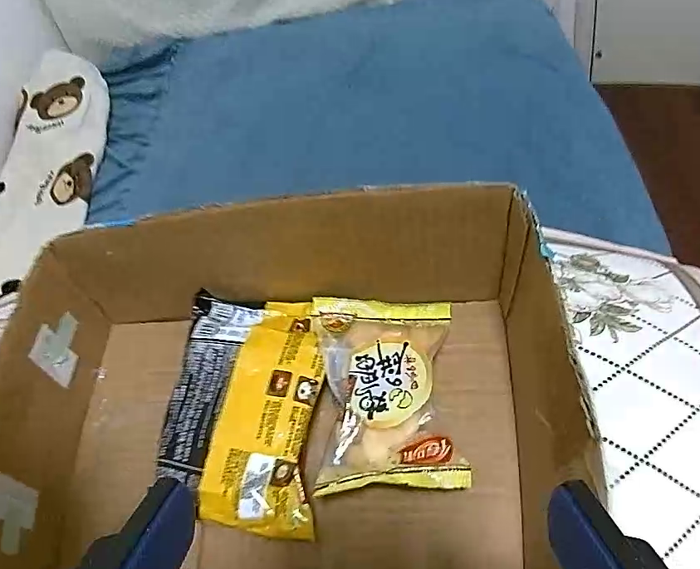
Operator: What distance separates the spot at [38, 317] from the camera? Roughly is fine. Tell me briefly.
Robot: The z-distance from the camera to the spot at [38, 317] is 0.31 metres.
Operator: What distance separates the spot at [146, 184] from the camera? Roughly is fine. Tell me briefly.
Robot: The z-distance from the camera to the spot at [146, 184] is 1.07 metres.
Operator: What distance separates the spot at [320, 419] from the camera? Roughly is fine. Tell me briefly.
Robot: The z-distance from the camera to the spot at [320, 419] is 0.31 metres.
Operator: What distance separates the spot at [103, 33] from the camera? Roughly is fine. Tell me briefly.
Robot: The z-distance from the camera to the spot at [103, 33] is 1.37 metres.
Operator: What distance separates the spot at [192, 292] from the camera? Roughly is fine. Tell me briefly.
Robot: The z-distance from the camera to the spot at [192, 292] is 0.36 metres.
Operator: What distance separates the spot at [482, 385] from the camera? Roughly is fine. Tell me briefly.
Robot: The z-distance from the camera to the spot at [482, 385] is 0.32 metres.
